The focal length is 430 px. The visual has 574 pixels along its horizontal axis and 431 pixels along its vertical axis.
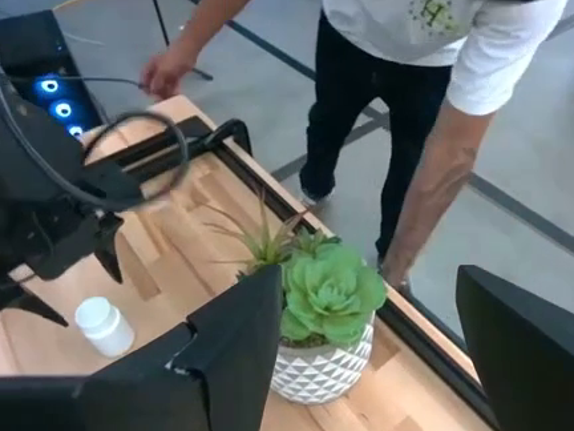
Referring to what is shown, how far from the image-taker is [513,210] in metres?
1.696

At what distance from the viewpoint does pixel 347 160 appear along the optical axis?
201.7 centimetres

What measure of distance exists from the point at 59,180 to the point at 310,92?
2210 millimetres

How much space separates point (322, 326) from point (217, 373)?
0.297m

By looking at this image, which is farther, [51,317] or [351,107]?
[351,107]

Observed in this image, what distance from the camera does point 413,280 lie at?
152.1 cm

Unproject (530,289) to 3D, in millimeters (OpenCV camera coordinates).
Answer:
(863, 262, 1446)

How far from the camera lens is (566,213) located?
1658 mm

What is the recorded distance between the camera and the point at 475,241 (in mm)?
1611

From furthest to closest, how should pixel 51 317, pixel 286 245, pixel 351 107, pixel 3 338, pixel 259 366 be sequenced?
pixel 351 107 → pixel 3 338 → pixel 51 317 → pixel 286 245 → pixel 259 366

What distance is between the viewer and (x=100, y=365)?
514mm

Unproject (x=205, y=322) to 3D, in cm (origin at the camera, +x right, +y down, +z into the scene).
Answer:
(-1.4, 1.8, 7.7)

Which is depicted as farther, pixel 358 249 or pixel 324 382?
pixel 358 249

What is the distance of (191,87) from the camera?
2.534 metres

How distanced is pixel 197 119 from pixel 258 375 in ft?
2.413

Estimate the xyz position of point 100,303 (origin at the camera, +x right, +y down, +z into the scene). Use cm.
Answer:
(-19.6, 9.4, 48.4)

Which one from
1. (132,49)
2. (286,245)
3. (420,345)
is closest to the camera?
(286,245)

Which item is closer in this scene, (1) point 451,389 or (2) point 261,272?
(2) point 261,272

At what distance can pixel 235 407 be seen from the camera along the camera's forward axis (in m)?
0.074

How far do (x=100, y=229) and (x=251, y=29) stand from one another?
2839 mm

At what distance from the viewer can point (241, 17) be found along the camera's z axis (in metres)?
3.097

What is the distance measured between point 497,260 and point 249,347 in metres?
1.670

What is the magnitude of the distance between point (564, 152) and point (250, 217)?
6.147ft
